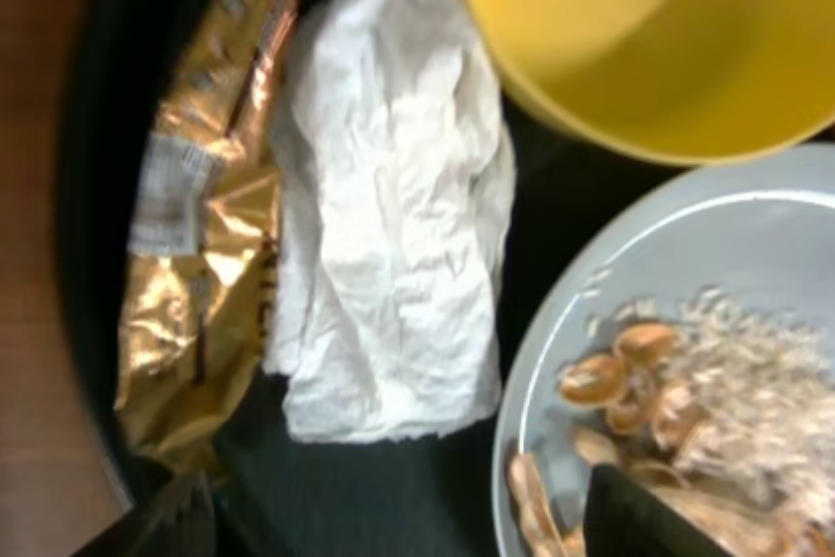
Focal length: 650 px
Input: In an unaltered print of this photo, which half, right or left, should you tell a friend to check for the brown-and-gold wrapper?
a: right
b: left
Output: b
Input: To remove the brown-and-gold wrapper from the shot by discarding one half, right or left, which half goes?
a: right
b: left
Output: b
